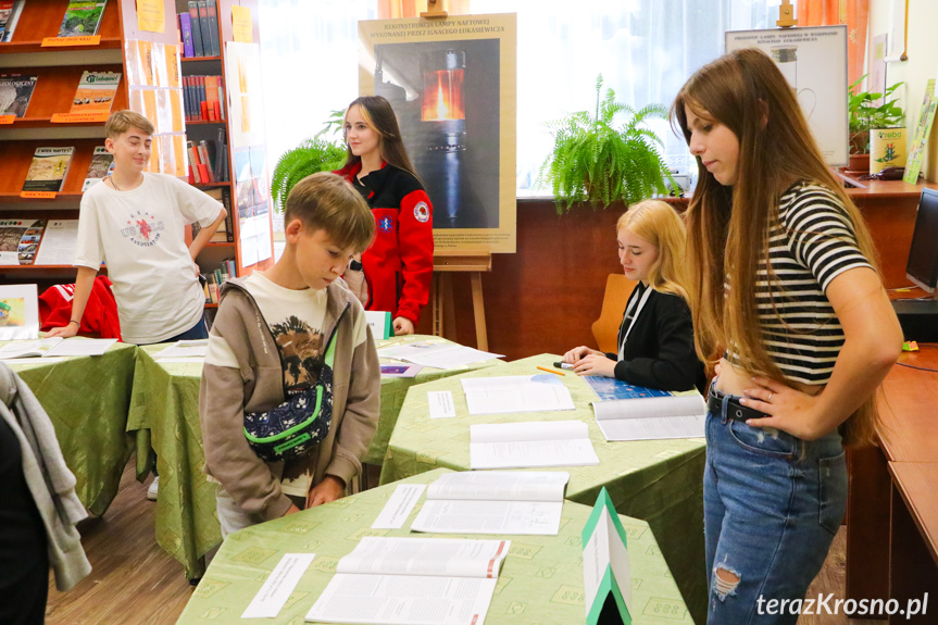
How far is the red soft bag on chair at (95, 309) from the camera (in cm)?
346.9
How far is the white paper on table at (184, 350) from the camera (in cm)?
282.6
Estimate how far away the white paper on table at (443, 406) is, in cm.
212.3
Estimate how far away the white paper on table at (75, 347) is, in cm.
289.8
